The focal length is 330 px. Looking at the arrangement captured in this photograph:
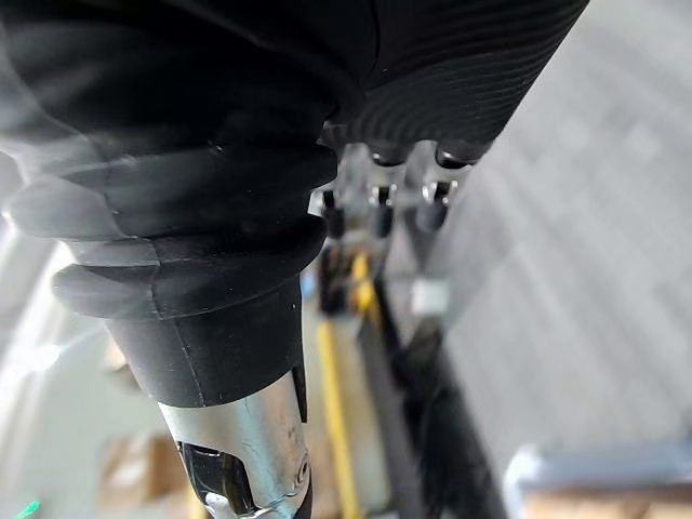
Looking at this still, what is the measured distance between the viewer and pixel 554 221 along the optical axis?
86.2 centimetres

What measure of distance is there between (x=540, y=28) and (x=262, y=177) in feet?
0.211

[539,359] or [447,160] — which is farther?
[539,359]

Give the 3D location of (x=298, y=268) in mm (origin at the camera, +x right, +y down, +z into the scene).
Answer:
(-8, -1, 68)

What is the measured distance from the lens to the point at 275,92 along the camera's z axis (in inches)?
2.03

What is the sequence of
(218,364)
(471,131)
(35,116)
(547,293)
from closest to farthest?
(35,116) < (218,364) < (471,131) < (547,293)

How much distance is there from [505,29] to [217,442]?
110 mm

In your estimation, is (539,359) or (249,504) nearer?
(249,504)

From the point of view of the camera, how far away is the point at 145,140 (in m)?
0.047

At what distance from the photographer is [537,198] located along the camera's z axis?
0.903 metres

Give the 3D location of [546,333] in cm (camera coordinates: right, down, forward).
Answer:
(58.0, 17.1, 90.3)

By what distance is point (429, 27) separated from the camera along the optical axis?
6.1cm

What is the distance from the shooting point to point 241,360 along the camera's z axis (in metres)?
0.071

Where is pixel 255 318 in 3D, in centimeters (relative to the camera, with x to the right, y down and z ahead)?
(-1.7, 1.0, 6.8)

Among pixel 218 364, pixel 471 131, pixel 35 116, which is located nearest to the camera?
pixel 35 116

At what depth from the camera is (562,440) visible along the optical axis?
33.17 inches

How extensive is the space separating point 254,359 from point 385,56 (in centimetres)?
6.9

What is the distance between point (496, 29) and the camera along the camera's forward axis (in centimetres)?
6.4

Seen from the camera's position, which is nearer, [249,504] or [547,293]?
[249,504]

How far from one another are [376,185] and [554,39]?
0.103m

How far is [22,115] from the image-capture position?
4.2cm

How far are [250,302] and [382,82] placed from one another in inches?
2.21
